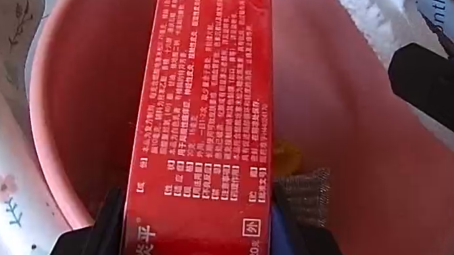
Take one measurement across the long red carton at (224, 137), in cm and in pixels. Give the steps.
Physical span: about 4.0 cm
Edge pixels: (135, 130), (273, 142)
Span in pixels = sqrt((273 - 135)^2 + (142 - 130)^2) = 139 px
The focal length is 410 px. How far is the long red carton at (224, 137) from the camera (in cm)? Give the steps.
Distance from the camera = focal length * physical span / span in pixels = 410 * 4.0 / 139 = 11.8 cm
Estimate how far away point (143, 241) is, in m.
0.103
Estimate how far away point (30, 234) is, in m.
0.128
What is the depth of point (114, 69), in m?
0.220
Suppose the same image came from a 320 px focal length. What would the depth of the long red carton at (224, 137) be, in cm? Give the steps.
Distance from the camera = focal length * physical span / span in pixels = 320 * 4.0 / 139 = 9.2 cm
